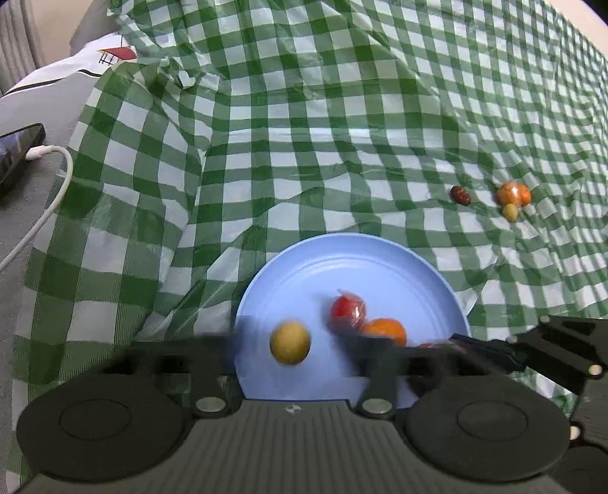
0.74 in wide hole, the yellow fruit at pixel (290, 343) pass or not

Nope.

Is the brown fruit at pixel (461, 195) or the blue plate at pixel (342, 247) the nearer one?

The blue plate.

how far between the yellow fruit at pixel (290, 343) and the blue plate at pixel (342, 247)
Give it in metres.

0.105 m.

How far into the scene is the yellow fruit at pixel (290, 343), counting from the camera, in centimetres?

19.7 cm.

